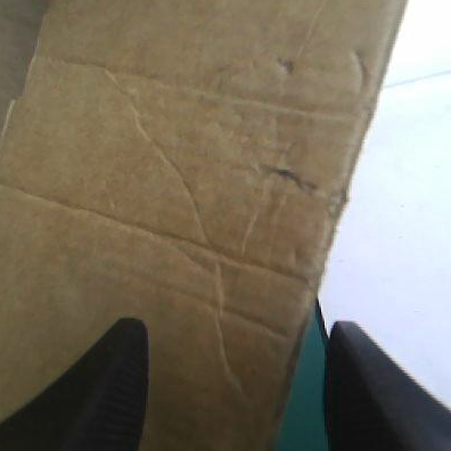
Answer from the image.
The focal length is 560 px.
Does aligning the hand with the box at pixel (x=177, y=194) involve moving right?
no
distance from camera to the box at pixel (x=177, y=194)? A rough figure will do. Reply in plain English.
Maybe 13 cm.
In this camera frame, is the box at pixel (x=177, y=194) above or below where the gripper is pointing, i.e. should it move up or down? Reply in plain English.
Shift up, then it points at the box at pixel (x=177, y=194).
